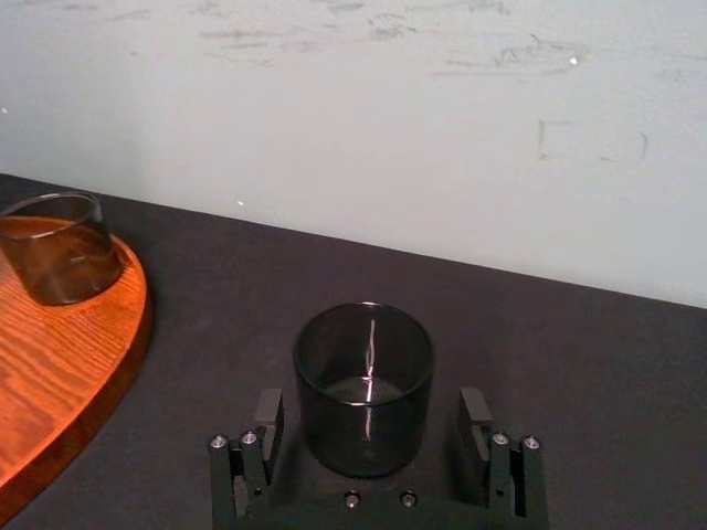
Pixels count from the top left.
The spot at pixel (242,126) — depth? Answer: 15.2 inches.
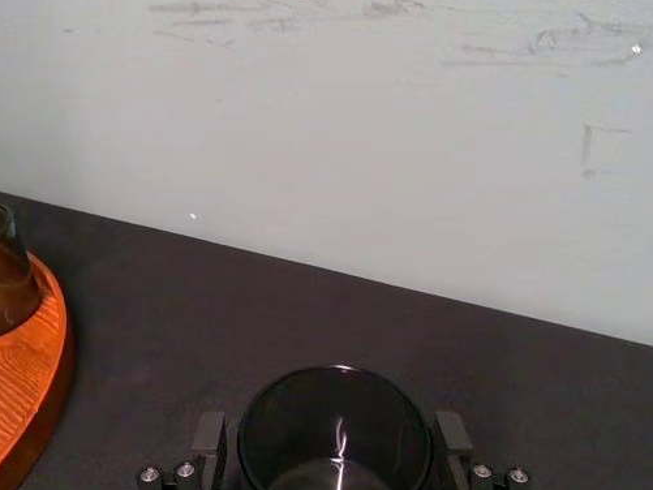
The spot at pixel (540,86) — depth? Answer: 10.8 inches.
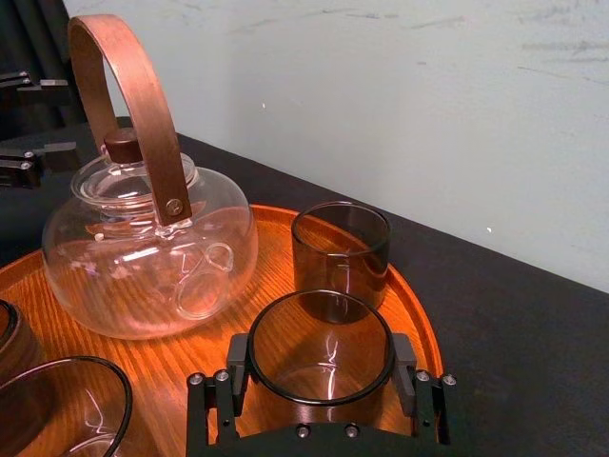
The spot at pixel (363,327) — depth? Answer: 7.4 inches.
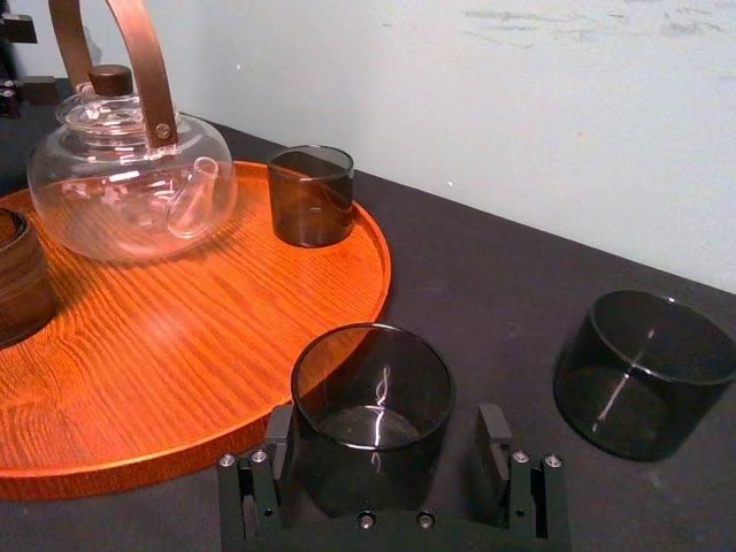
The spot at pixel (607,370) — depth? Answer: 8.2 inches.
